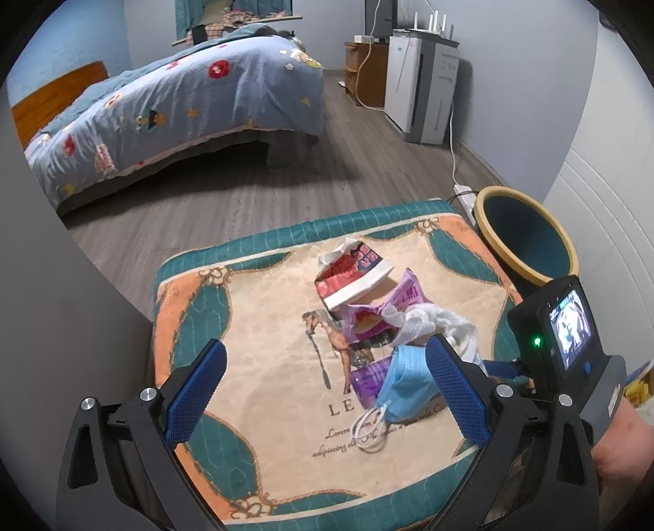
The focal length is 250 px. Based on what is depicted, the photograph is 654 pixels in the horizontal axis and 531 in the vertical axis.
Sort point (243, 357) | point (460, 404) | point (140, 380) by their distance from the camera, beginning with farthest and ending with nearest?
point (140, 380), point (243, 357), point (460, 404)

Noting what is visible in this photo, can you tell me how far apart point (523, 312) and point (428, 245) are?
0.244 m

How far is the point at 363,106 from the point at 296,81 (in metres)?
1.101

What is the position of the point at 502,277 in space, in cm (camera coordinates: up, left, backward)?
(-1.2, -26.8, -31.9)

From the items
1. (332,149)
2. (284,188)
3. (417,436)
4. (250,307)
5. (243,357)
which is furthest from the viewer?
(332,149)

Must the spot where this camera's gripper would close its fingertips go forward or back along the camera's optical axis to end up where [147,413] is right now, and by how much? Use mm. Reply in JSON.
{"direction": "back", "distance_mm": 77}

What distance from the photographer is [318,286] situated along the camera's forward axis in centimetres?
31.5

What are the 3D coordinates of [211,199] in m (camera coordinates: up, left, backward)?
(0.260, 0.427, -0.837)

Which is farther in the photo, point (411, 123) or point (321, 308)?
point (411, 123)

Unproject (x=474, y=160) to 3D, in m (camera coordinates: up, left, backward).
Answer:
(0.521, -0.702, -0.969)

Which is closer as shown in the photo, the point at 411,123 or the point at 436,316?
the point at 436,316

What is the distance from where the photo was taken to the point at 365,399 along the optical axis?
0.240 meters

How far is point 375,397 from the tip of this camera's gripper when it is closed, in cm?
15.5

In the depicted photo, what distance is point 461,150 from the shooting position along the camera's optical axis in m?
1.055

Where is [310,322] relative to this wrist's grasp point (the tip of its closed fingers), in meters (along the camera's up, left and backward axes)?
(-0.030, 0.020, -0.169)

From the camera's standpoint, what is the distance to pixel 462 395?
72mm

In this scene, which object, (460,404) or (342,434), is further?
(342,434)

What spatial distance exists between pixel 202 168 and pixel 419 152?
3.364ft

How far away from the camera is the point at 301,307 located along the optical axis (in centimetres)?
31.2

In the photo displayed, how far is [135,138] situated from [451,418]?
1.218 metres

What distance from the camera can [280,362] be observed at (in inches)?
10.53

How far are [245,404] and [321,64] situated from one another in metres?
3.552

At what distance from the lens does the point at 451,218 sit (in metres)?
0.390

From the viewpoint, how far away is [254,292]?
1.050 ft

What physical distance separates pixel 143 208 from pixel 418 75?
1.346m

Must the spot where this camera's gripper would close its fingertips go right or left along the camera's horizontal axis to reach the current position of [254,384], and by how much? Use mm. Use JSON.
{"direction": "left", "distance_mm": 81}

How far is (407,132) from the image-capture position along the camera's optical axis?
109.9 centimetres
